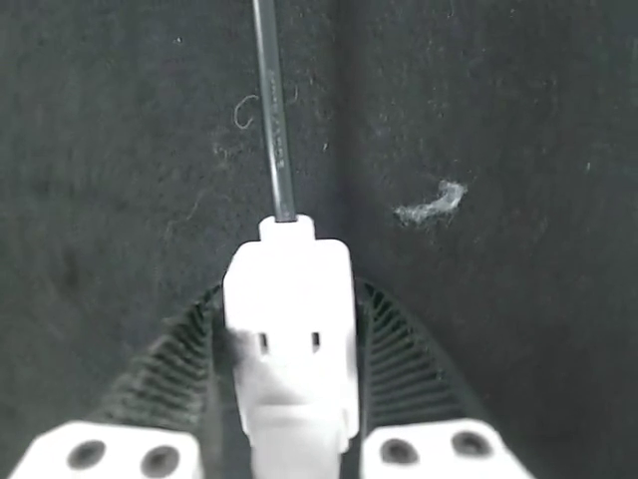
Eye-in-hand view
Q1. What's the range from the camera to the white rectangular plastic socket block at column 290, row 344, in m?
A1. 0.107 m

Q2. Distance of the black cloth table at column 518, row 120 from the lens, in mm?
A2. 141 mm

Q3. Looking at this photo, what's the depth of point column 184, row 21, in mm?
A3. 125 mm

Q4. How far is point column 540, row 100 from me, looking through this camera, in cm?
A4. 14.2 cm

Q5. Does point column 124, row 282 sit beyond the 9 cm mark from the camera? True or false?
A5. true

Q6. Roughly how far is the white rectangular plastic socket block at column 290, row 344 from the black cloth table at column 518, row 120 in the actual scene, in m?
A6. 0.098 m

